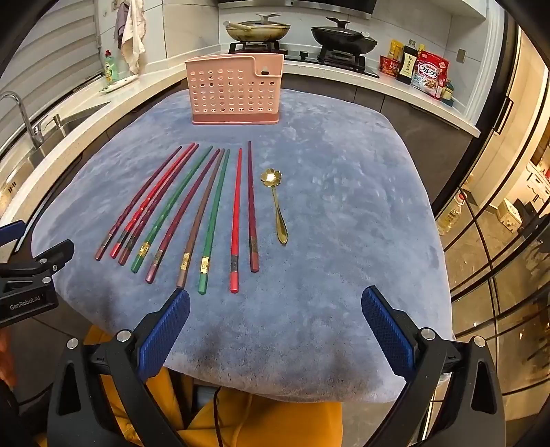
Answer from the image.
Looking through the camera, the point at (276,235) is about 0.242 m away.
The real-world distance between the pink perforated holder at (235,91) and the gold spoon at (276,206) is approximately 0.252 m.
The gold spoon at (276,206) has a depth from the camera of 0.267 m.
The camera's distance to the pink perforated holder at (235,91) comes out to 0.334 m.
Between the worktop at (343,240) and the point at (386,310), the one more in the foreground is the point at (386,310).
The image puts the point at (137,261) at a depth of 0.203 m.
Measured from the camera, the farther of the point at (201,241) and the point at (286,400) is the point at (201,241).
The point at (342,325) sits 0.185 m from the camera.
